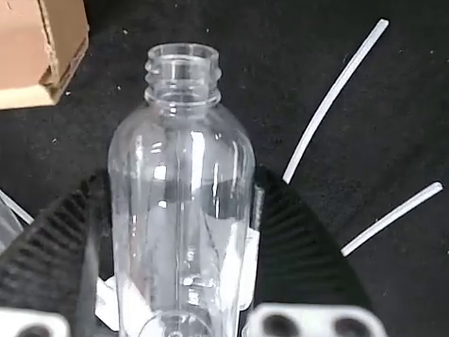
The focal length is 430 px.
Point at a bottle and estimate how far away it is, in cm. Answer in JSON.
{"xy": [182, 156], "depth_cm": 11.4}
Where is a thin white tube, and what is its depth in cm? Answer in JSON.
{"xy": [360, 55], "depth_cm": 15.0}
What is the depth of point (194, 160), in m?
0.114
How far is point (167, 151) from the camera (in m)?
0.114
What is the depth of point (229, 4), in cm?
15.2
